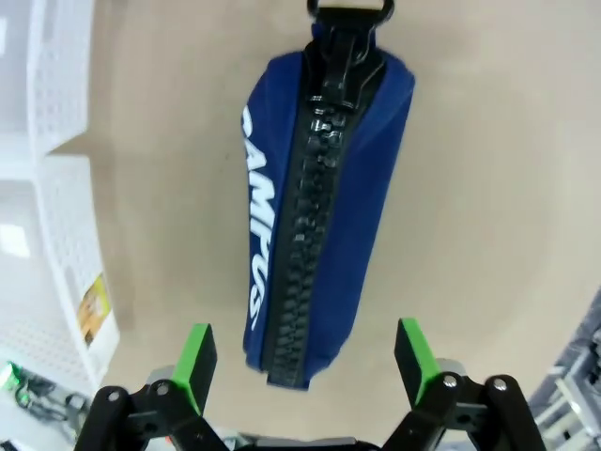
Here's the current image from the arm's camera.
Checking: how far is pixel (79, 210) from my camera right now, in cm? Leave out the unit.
22.0
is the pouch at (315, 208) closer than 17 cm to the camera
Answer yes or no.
yes
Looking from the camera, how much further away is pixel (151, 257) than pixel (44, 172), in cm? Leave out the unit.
9.7
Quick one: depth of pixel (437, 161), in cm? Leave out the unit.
22.0
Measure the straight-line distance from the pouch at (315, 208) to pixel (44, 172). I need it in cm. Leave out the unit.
17.2
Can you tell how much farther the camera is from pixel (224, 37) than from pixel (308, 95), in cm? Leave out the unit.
6.3
